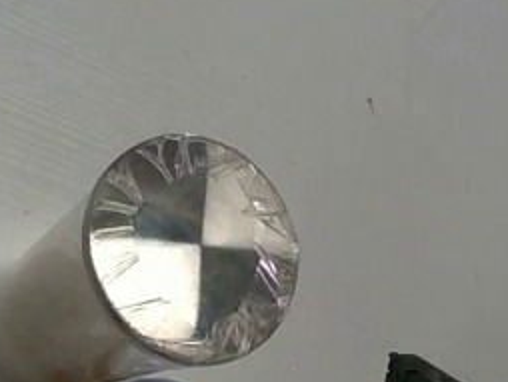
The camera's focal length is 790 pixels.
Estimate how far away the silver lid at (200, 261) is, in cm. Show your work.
True size ≈ 6.7 cm
Edges: (128, 153), (257, 346)
Size in pixels = √((257 − 128)² + (346 − 153)²) = 232 px
Depth = focal length × true size ÷ size in pixels = 790 × 6.7 ÷ 232 = 22.8 cm
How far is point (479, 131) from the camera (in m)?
0.521
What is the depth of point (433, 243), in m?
0.481
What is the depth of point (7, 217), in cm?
36.3
